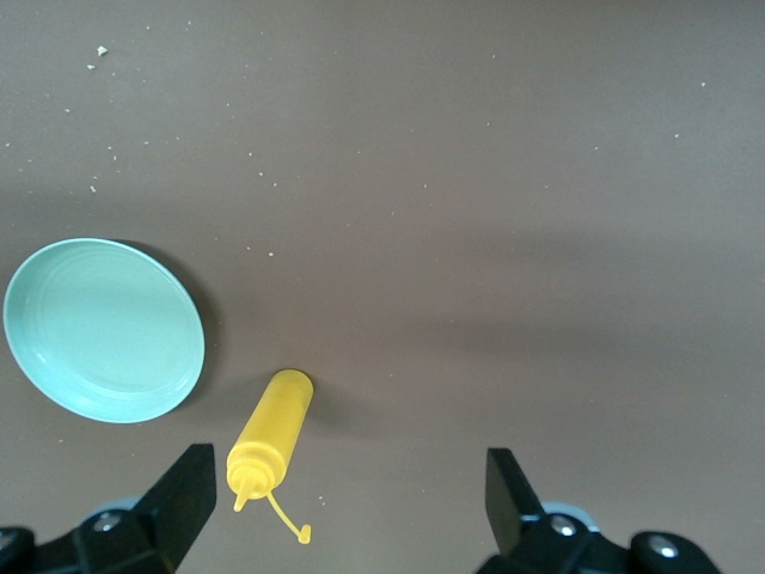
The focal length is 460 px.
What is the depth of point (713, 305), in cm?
45.9
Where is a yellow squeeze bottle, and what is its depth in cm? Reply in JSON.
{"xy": [261, 453], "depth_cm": 36.5}
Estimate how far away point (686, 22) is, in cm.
38.9
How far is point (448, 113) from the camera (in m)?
0.413
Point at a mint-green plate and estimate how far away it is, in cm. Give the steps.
Pixel: (104, 334)
Edges: (31, 257), (177, 403)
Span in the image = √((177 − 31)² + (403 − 257)²) = 206 px
Actual span ≈ 19.7 cm
Distance from the camera = focal length × actual span ÷ span in the image = 460 × 19.7 ÷ 206 = 44.0 cm
